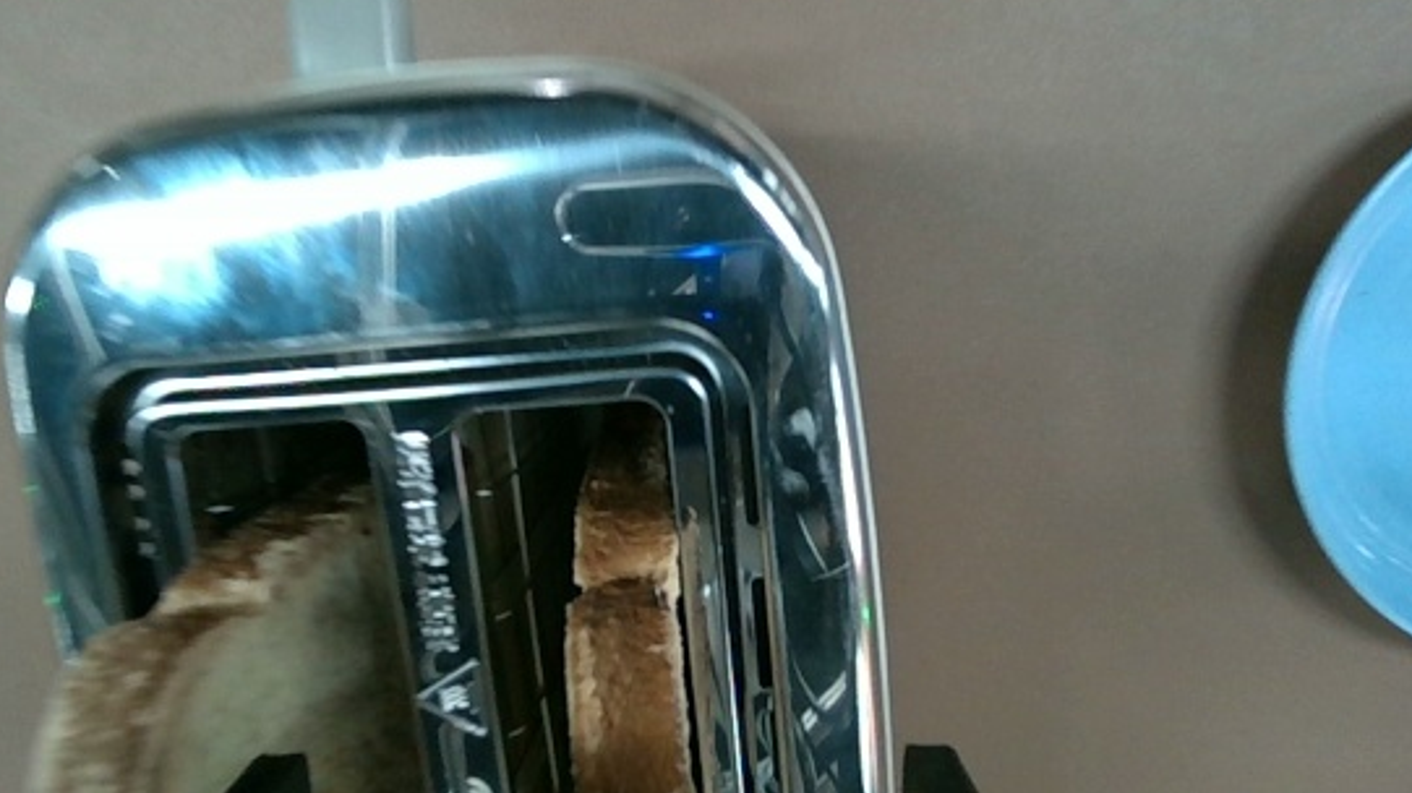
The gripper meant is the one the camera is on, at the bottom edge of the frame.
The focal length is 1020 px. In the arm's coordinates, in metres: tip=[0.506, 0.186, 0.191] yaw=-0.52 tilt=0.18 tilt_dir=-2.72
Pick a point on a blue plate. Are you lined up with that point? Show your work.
Blue plate: at (1395, 366)
Where the gripper would land: (613, 771)
Gap right in the picture ≈ 0.222 m
Gap up in the picture ≈ 0.027 m
Picture right, in the arm's axes = (cos(yaw), sin(yaw)) = (cos(-0.52), sin(-0.52)) = (0.868, -0.497)
Picture up, in the arm's axes = (-sin(yaw), cos(yaw)) = (0.497, 0.868)
Move = gap right × picture right + gap up × picture up = 0.222 × (0.868, -0.497) + 0.027 × (0.497, 0.868) = (0.206, -0.087) m
New position = tip + move = (0.506, 0.186) + (0.206, -0.087) = (0.712, 0.099) m
Distance to move = √(0.206² + (-0.087)²) = 0.224 m
Lined up (within 0.02 m)? 0.224 ≥ 0.02, so no
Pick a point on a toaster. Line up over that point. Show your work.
Toaster: at (398, 272)
Where the gripper would land: (613, 771)
Gap right in the picture ≈ -0.036 m
Gap up in the picture ≈ 0.079 m
Picture right, in the arm's axes = (cos(yaw), sin(yaw)) = (cos(-0.52), sin(-0.52)) = (0.868, -0.497)
Picture up, in the arm's axes = (-sin(yaw), cos(yaw)) = (0.497, 0.868)
Move = gap right × picture right + gap up × picture up = -0.036 × (0.868, -0.497) + 0.079 × (0.497, 0.868) = (0.008, 0.086) m
New position = tip + move = (0.506, 0.186) + (0.008, 0.086) = (0.514, 0.272) m
Distance to move = √(0.008² + 0.086²) = 0.086 m
Lined up to begin with (within 0.02 m)? 0.086 ≥ 0.02, so no
